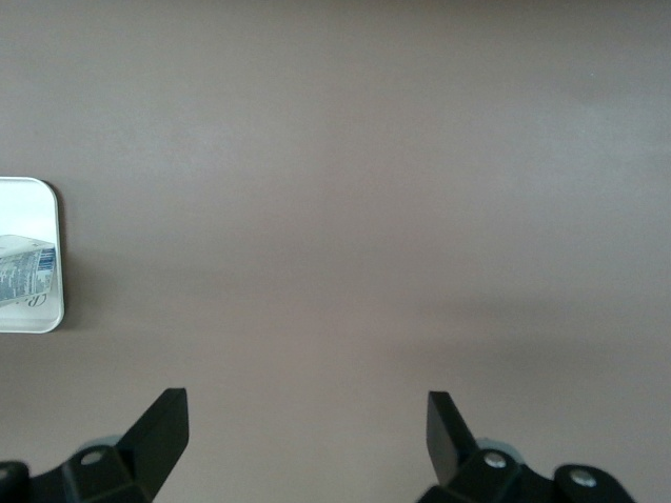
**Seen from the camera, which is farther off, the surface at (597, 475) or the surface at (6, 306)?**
surface at (6, 306)

